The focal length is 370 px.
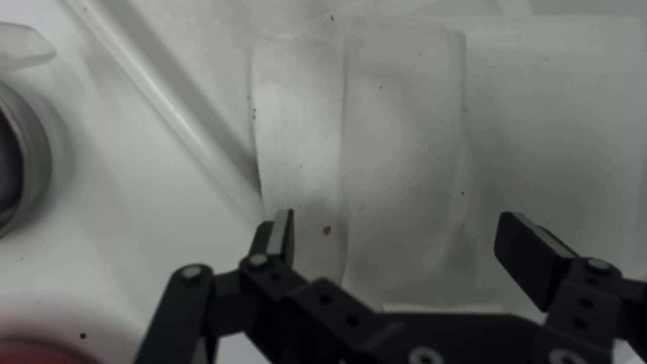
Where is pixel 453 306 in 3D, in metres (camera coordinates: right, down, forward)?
(0.070, 0.067, 0.200)

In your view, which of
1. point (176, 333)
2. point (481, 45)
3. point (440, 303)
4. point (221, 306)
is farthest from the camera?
point (440, 303)

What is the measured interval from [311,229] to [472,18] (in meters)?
0.129

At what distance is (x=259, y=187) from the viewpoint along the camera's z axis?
0.613ft

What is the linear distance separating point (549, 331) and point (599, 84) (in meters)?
0.159

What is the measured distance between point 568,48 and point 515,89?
3.1 cm

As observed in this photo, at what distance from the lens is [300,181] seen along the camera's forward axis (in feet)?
0.596

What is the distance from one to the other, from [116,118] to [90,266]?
0.089 m

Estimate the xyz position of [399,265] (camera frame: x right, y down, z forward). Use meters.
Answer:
(0.038, 0.042, 0.187)

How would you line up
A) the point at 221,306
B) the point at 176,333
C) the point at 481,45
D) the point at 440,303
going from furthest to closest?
the point at 440,303, the point at 481,45, the point at 221,306, the point at 176,333

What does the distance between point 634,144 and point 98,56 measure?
0.916 ft

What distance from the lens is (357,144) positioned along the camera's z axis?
0.568ft

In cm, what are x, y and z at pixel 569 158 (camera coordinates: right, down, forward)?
(12.7, -1.3, 19.2)

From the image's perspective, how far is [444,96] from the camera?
0.556 ft

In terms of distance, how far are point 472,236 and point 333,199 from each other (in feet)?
0.254

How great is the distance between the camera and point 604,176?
19.7 centimetres

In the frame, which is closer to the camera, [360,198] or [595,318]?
[595,318]

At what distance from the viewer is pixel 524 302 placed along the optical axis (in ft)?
0.666

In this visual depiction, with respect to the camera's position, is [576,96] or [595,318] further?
[576,96]

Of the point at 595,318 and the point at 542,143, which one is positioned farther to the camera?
the point at 542,143

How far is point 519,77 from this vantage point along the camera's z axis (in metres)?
0.181

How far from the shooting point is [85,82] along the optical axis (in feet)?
0.624

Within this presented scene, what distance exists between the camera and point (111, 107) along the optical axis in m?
0.193
